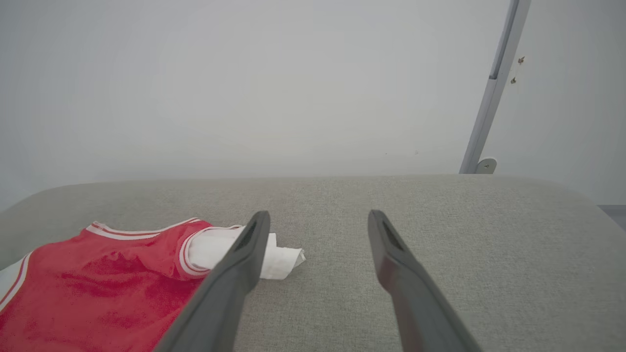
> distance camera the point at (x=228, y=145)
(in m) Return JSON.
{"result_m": 0.53}
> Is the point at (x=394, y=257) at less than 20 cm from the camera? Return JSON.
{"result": true}
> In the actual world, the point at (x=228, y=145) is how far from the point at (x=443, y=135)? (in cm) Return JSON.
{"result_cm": 45}
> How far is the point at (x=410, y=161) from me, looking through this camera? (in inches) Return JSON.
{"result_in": 21}
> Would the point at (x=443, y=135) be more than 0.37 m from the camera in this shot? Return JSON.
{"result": true}
